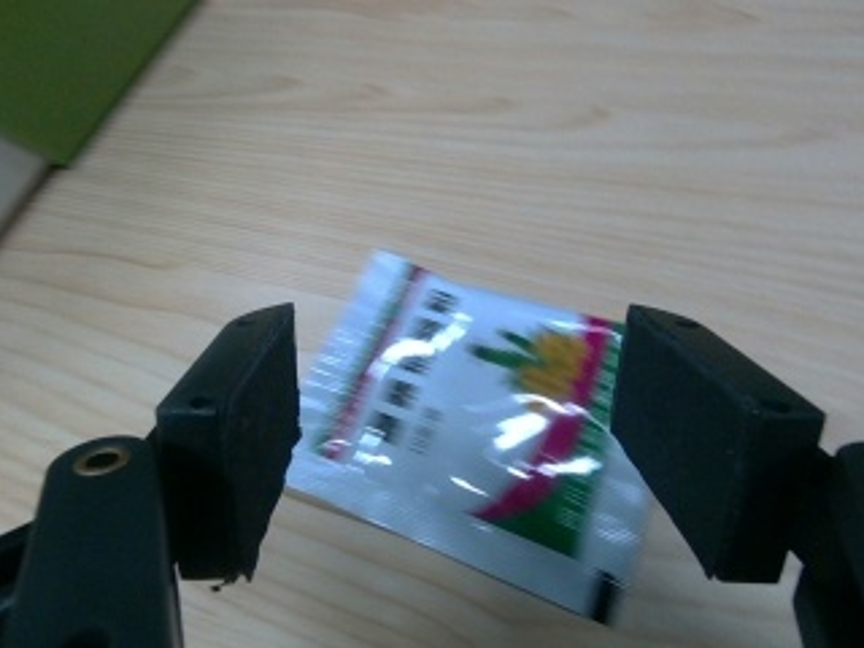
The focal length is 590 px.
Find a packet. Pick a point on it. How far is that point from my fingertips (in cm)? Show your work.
Where the fingertips would meet: at (445, 357), depth ≈ 11.2 cm
Packet: at (460, 449), depth ≈ 14.2 cm
Forward = object depth − fingertip depth = 14.2 − 11.2 = 3.0 cm
Right of the fingertips ≈ 0.6 cm
Down from the fingertips ≈ 2.4 cm
Total distance = √(forward² + right² + down²) = √(3.0² + 0.6² + 2.4²) = 3.9 cm
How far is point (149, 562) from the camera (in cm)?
5.2
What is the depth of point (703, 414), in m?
0.077
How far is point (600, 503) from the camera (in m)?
0.131
